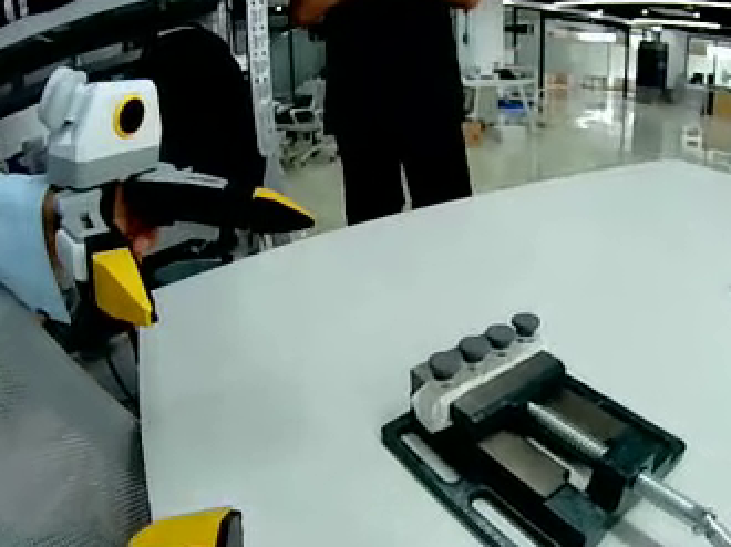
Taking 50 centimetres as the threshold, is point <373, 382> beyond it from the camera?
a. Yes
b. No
b
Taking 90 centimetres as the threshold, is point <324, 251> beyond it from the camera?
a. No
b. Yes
a
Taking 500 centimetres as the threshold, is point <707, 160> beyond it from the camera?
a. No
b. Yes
a
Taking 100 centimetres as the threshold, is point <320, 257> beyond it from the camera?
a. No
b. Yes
a
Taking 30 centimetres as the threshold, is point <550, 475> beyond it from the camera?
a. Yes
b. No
b
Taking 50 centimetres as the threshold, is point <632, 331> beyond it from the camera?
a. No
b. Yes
a
